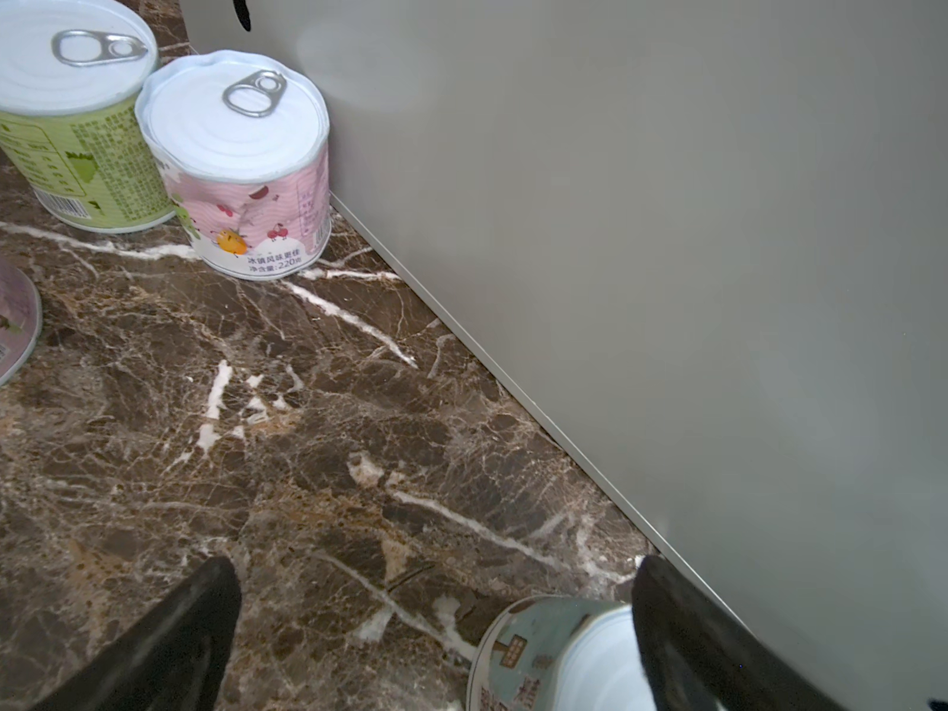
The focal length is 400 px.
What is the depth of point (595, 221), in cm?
12.5
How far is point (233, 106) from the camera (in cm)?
16.9
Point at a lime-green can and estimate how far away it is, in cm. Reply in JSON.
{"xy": [48, 65], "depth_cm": 15.9}
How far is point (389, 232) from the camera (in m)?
0.210
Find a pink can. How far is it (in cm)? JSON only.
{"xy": [233, 122], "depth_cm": 16.8}
